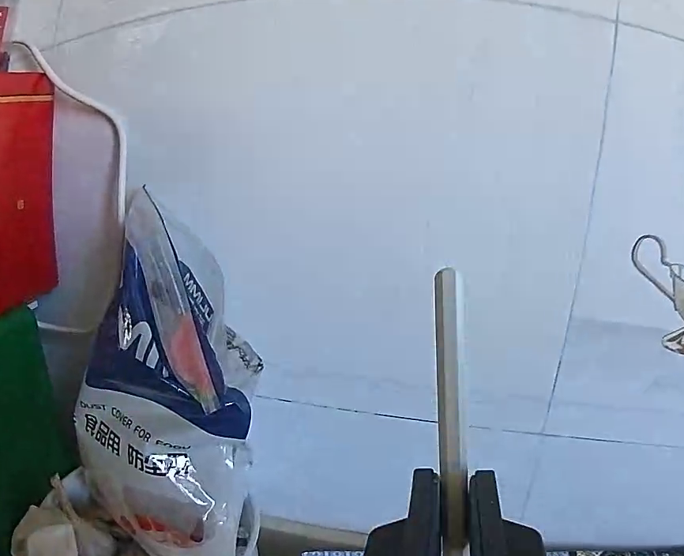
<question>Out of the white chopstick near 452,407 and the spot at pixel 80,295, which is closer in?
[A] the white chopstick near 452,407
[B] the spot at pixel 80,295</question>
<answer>A</answer>
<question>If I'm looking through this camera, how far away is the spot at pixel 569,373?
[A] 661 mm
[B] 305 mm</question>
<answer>B</answer>
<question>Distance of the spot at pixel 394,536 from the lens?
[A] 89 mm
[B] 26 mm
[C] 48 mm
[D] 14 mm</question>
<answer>A</answer>
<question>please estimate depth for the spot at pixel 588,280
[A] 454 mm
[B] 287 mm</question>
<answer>B</answer>
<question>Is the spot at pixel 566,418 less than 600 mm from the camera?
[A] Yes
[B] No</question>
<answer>A</answer>
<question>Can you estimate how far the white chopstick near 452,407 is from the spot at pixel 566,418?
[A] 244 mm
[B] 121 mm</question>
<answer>A</answer>
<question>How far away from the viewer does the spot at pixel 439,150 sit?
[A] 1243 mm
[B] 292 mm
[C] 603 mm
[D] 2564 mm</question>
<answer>B</answer>
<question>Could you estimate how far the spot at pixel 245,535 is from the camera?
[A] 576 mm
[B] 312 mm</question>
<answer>B</answer>
